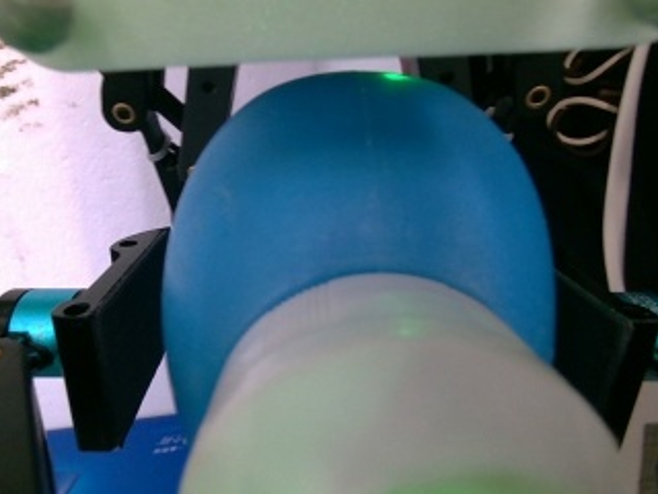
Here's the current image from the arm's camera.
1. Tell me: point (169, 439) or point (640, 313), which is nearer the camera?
point (640, 313)
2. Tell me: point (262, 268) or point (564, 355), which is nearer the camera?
point (262, 268)
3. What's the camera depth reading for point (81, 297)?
About 88mm.
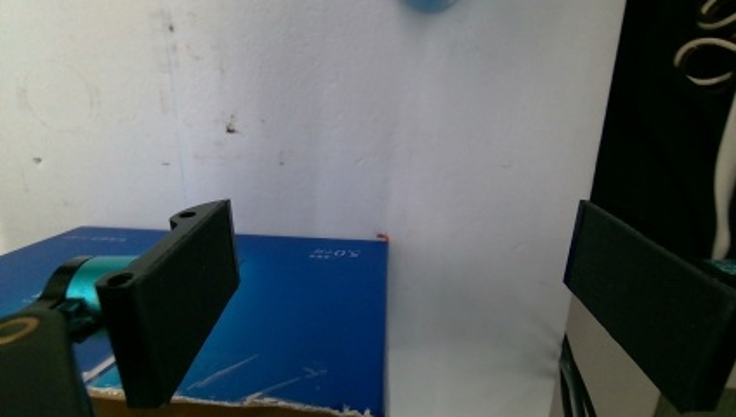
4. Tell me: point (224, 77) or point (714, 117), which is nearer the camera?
point (224, 77)
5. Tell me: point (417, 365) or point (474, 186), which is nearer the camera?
point (474, 186)
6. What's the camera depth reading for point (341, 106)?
About 259mm.
